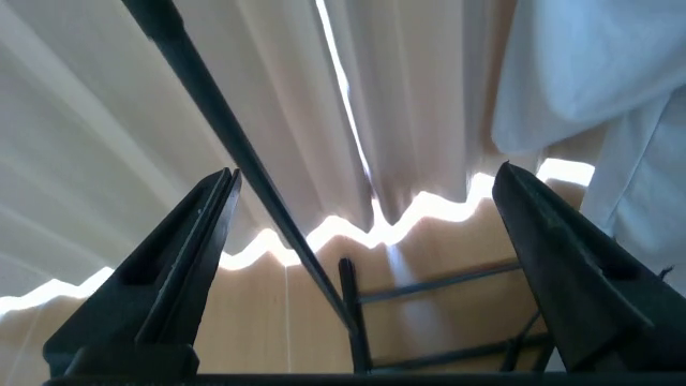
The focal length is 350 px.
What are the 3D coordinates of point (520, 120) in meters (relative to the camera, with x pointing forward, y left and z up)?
(0.504, -0.268, 0.106)

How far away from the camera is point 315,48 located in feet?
1.469

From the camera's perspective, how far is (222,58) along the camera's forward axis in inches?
17.84

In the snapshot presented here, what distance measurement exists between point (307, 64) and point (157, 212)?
0.469m

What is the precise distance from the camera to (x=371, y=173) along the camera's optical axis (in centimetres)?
65.6

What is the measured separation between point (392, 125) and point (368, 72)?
12.0 centimetres

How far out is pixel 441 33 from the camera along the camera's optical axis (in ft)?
1.520

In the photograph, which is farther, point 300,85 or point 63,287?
point 63,287

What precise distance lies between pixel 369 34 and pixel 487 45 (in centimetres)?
17.0

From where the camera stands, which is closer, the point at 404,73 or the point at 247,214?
the point at 404,73

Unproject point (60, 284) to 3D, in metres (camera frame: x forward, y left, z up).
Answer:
(0.919, 0.743, -0.248)

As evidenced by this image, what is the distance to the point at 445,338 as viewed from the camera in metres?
0.704

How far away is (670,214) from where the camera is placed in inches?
16.84

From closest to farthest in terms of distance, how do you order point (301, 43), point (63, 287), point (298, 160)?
point (301, 43), point (298, 160), point (63, 287)

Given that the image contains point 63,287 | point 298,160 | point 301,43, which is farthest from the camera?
point 63,287

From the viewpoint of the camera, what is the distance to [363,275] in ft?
2.685

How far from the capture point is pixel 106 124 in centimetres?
51.9

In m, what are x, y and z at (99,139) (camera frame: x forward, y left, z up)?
(0.541, 0.375, 0.083)

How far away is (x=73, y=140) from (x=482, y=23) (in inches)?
24.68

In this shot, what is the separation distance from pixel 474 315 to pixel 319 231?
1.251 feet

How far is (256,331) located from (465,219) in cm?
56.0

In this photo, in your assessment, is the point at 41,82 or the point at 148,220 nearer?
the point at 41,82

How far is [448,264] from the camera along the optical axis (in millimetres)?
786
